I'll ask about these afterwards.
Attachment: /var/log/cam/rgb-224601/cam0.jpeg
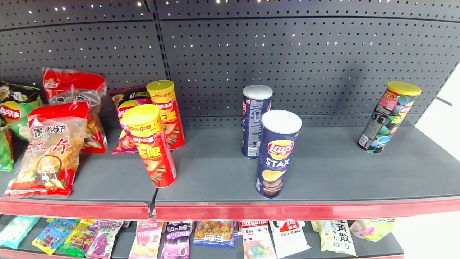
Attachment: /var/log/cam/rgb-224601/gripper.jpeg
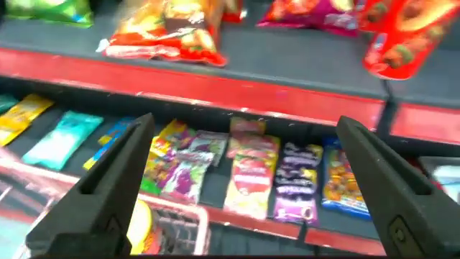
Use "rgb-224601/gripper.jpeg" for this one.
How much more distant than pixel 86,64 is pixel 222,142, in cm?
Around 39.6 centimetres deeper.

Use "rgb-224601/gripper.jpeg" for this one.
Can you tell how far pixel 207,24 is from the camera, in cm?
31.3 centimetres.

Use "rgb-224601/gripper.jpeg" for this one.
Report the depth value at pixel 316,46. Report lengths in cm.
About 36.5 centimetres from the camera.

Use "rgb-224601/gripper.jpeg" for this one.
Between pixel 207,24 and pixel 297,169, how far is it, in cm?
Approximately 48.9 centimetres.

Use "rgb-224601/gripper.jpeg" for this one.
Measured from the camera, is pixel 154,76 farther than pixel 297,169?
no

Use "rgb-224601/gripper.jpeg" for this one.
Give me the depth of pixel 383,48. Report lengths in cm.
I'd say 29.5 centimetres.

